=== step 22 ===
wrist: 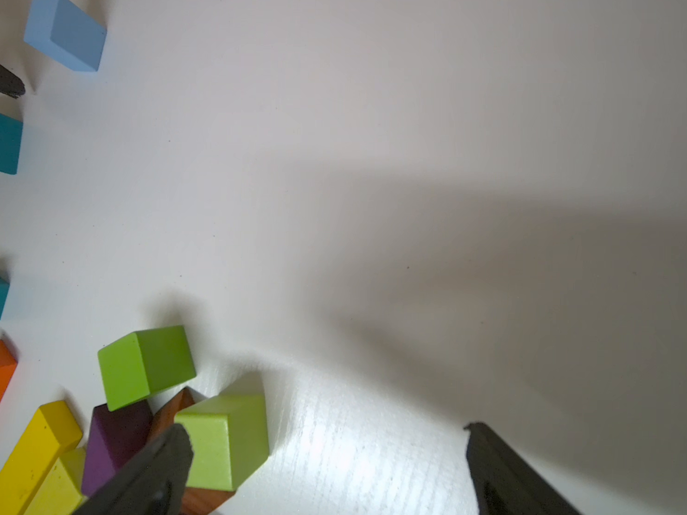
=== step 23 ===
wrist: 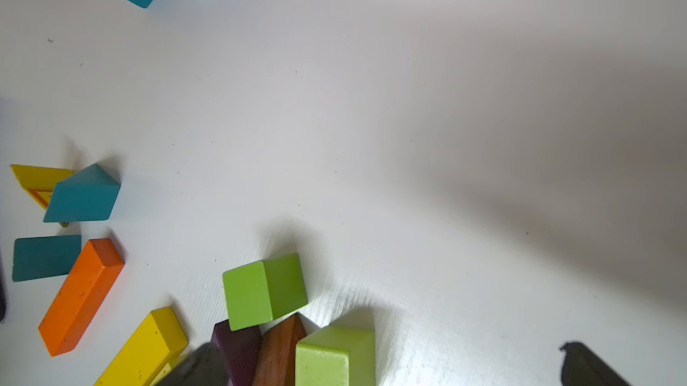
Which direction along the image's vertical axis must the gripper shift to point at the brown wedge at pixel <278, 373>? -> Direction: down.
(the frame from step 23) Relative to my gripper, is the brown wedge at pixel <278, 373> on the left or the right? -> Left, that's it.
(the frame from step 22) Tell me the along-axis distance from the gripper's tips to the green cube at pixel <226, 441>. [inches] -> That'd be 1.0 inches.
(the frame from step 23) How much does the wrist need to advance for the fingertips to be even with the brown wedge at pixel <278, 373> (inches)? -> It's 2.1 inches.
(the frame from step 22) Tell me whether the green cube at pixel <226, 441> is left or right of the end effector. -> Looks like left.
